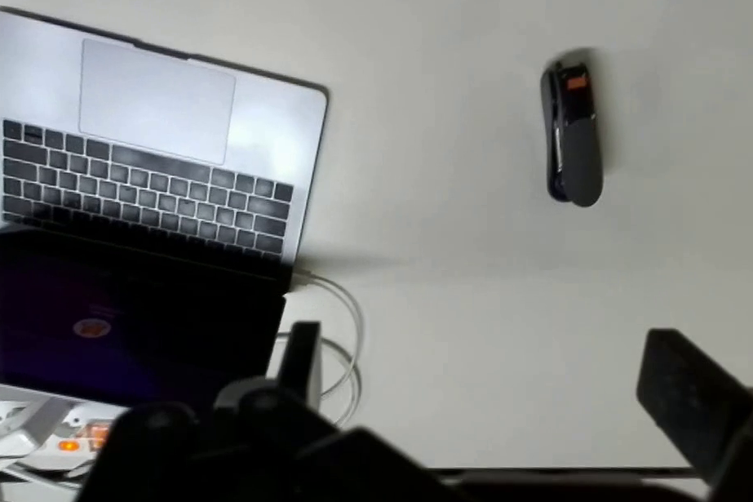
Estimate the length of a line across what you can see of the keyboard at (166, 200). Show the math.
Actual span ~ 27.5 cm
Edge pixels: (2, 169), (286, 224)
Span in the image = sqrt((286 - 2)**2 + (224 - 169)**2) = 289 px
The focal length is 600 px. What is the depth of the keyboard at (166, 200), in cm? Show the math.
Distance from the camera = focal length * actual span / span in the image = 600 * 27.5 / 289 = 57.1 cm
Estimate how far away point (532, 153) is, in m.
0.584
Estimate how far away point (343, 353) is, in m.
0.665
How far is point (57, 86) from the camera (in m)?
0.546
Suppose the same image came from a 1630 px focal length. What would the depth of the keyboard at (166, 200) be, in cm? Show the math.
Distance from the camera = focal length * actual span / span in the image = 1630 * 27.5 / 289 = 155.1 cm
